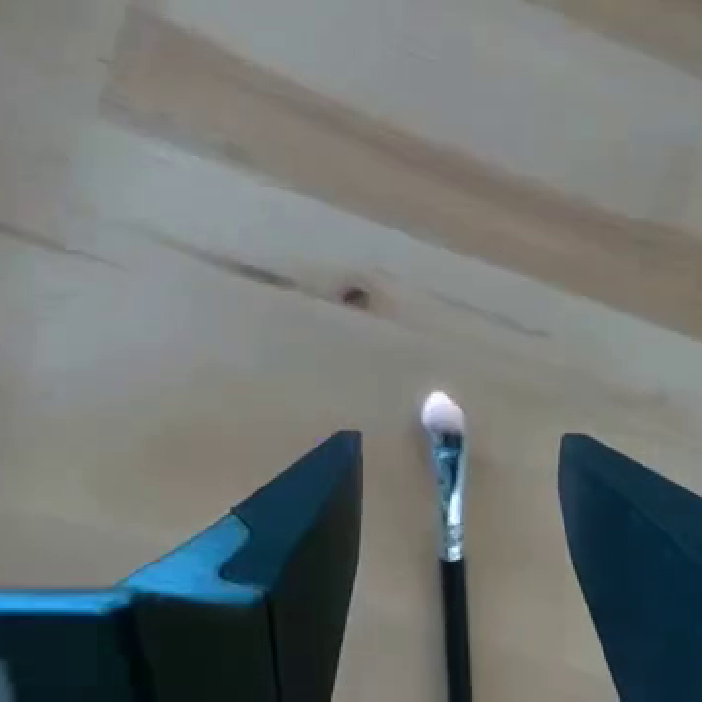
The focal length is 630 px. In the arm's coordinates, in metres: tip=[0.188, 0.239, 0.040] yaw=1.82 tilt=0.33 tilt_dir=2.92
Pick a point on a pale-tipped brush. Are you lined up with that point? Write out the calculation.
Pale-tipped brush: at (451, 537)
Spot straight below the gripper: (436, 433)
Gap right in the image ≈ 0.003 m
Gap up in the image ≈ -0.025 m
Image right, in the arm's axes = (cos(yaw), sin(yaw)) = (cos(1.82), sin(1.82)) = (-0.247, 0.969)
Image up, in the arm's axes = (-sin(yaw), cos(yaw)) = (-0.969, -0.247)
Move = gap right × image right + gap up × image up = 0.003 × (-0.247, 0.969) + (-0.025) × (-0.969, -0.247) = (0.023, 0.009) m
New position = tip + move = (0.188, 0.239) + (0.023, 0.009) = (0.211, 0.248) m
Length of the move = √(0.023² + 0.009²) = 0.025 m
Lined up (within 0.02 m)? 0.025 ≥ 0.02, so no
